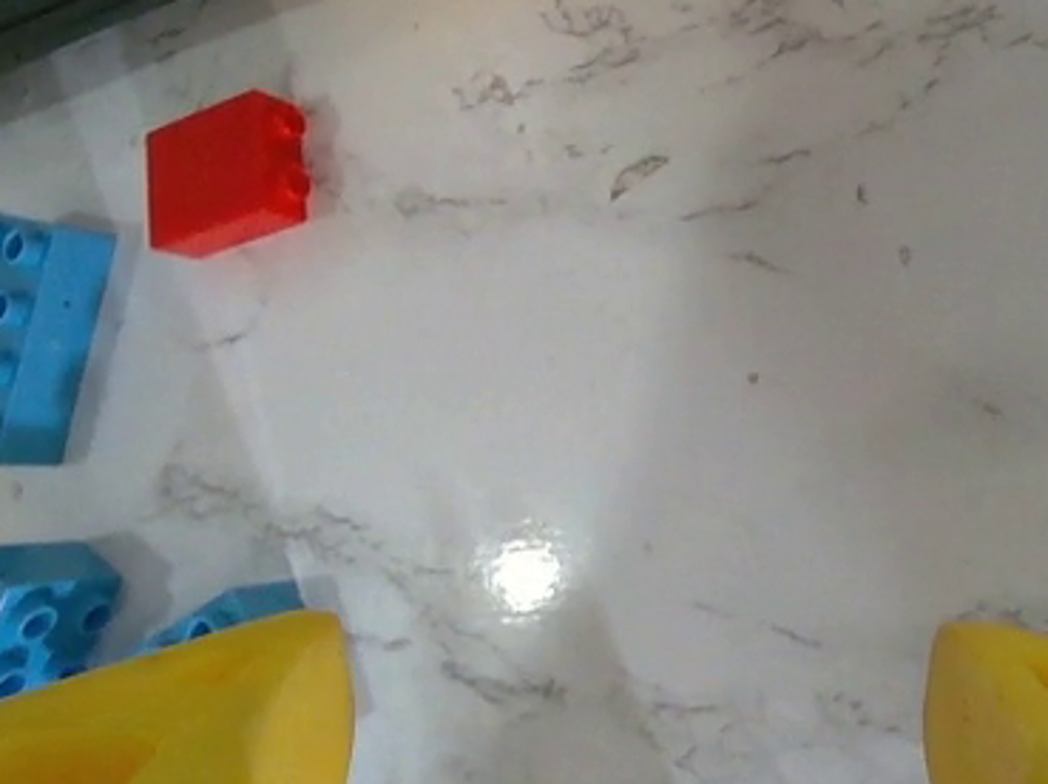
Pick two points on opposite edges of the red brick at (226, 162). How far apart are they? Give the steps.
Real span ≈ 3.6 cm
Edges: (221, 100), (233, 247)
Span in pixels = sqrt((233 - 221)^2 + (247 - 100)^2) = 147 px
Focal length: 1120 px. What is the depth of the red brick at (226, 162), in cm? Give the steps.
Distance from the camera = focal length * real span / span in pixels = 1120 * 3.6 / 147 = 27.4 cm
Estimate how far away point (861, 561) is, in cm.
20.1
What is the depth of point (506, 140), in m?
0.253
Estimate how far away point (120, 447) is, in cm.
29.1
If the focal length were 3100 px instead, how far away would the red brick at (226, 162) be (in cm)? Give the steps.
Distance from the camera = focal length * real span / span in pixels = 3100 * 3.6 / 147 = 75.9 cm
